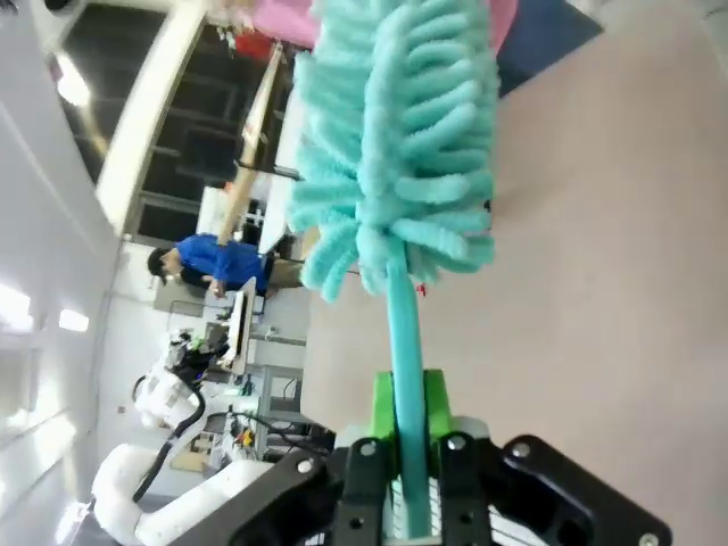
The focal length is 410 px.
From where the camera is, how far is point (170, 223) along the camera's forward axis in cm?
622.0

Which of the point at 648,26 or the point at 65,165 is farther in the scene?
the point at 65,165

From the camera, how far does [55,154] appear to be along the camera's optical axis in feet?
8.614

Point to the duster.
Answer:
(398, 148)

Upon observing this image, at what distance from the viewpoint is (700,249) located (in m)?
0.280

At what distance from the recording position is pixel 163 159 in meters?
6.151

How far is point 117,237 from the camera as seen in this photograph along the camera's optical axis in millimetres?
5717

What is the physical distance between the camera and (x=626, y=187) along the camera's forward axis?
36.5 centimetres

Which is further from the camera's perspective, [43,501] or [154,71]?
[154,71]

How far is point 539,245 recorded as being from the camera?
47.7 centimetres

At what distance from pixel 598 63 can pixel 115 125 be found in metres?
7.171

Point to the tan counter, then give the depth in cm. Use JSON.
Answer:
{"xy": [614, 284], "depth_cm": 36.9}

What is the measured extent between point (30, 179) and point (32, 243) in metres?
0.594

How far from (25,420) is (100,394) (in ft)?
10.345

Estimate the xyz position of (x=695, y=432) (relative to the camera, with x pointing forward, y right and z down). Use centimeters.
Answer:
(25.3, 29.3, 12.8)

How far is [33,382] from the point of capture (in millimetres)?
2913

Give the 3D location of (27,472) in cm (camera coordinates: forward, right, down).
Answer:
(268.3, -305.8, 175.5)

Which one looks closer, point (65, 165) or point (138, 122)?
point (65, 165)

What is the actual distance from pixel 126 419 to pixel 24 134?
16.855 feet
